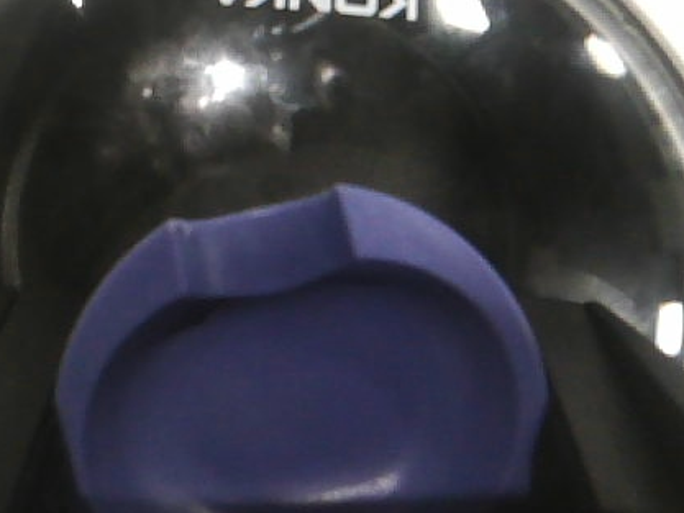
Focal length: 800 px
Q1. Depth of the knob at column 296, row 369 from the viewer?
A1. The knob at column 296, row 369 sits about 4 inches away.

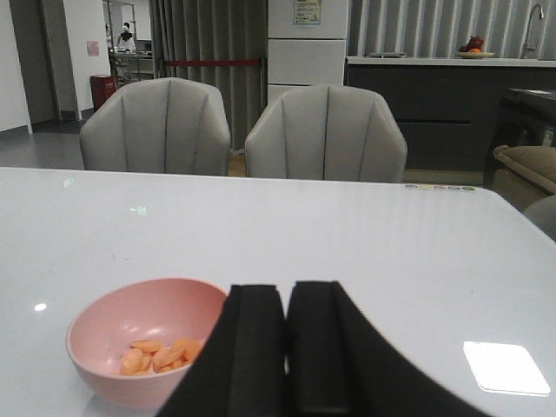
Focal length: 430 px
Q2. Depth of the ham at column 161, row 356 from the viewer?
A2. The ham at column 161, row 356 sits about 15 inches away.

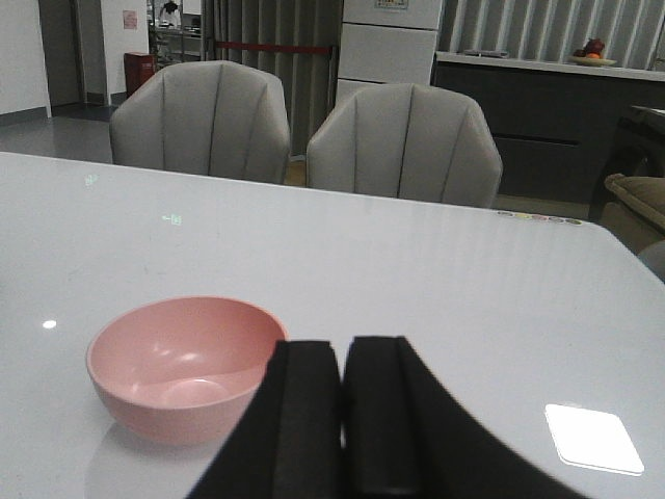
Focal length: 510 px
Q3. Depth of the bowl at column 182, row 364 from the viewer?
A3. The bowl at column 182, row 364 sits about 16 inches away.

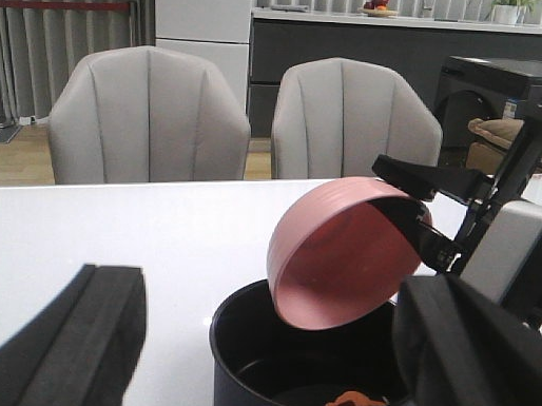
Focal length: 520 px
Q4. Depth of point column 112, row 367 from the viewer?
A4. Point column 112, row 367 sits about 3 inches away.

